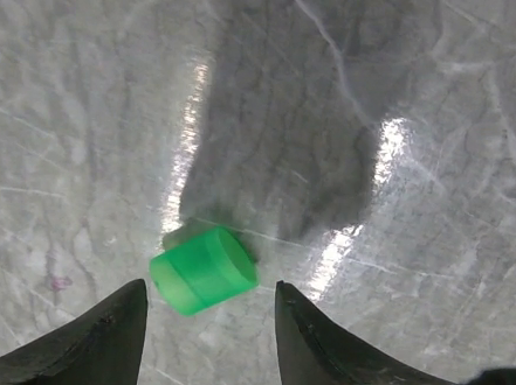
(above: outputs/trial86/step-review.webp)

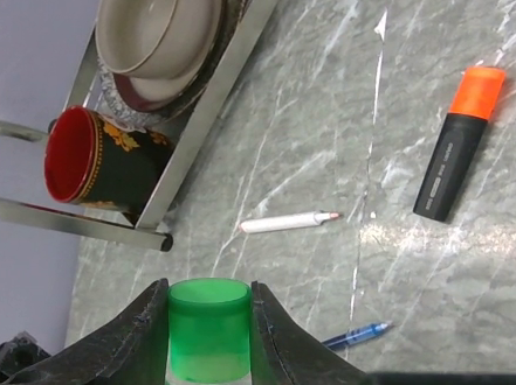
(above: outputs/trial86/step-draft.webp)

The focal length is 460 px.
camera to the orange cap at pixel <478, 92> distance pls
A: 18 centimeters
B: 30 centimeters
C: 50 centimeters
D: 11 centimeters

B

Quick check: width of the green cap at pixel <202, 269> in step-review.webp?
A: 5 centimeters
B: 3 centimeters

B

